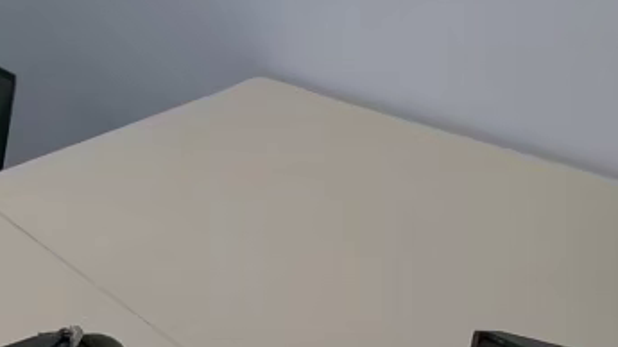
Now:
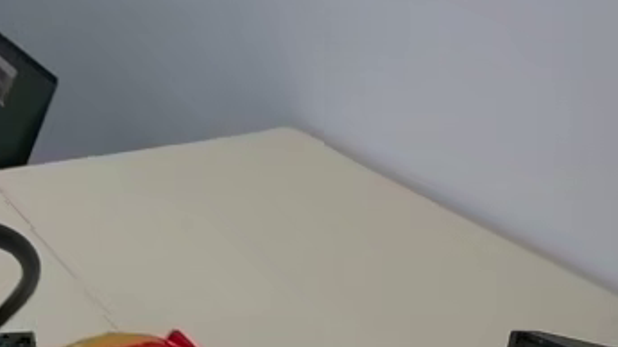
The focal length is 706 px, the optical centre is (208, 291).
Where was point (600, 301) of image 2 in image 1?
[607, 189]
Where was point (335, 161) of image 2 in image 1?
[312, 102]
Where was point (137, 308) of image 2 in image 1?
[149, 291]
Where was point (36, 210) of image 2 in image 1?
[25, 213]
